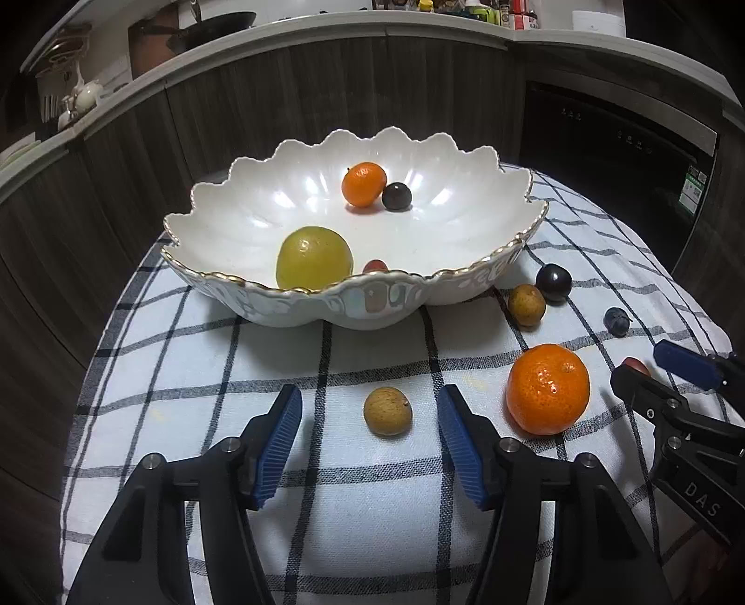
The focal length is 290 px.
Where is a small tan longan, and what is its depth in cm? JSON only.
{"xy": [388, 411], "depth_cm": 11.8}
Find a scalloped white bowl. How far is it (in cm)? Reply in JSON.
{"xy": [298, 307], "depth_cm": 11.7}
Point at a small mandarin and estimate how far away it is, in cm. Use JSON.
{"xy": [364, 184], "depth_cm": 23.7}
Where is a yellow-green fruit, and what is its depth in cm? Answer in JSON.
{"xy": [314, 264], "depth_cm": 15.1}
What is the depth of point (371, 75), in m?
0.536
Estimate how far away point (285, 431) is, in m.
0.094
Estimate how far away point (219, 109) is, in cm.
52.3
